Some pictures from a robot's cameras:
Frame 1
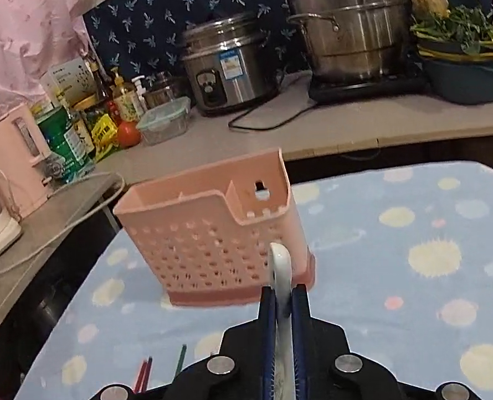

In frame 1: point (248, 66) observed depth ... 87.4 centimetres
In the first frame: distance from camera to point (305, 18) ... 70.0 centimetres
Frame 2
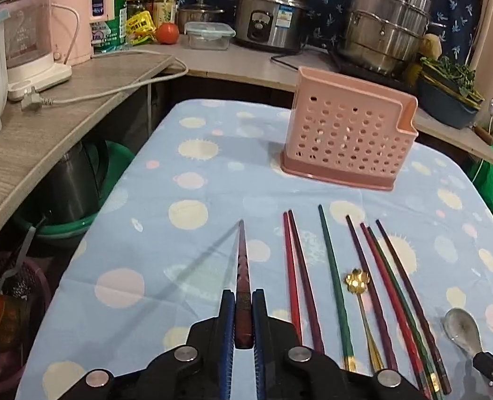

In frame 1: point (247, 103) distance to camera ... 92.2 centimetres
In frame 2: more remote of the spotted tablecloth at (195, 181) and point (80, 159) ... point (80, 159)
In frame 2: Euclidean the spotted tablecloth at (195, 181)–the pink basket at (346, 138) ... 21.2 centimetres
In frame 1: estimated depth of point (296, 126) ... 71.6 centimetres
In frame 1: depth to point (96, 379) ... 34.6 centimetres
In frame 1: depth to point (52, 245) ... 55.7 centimetres
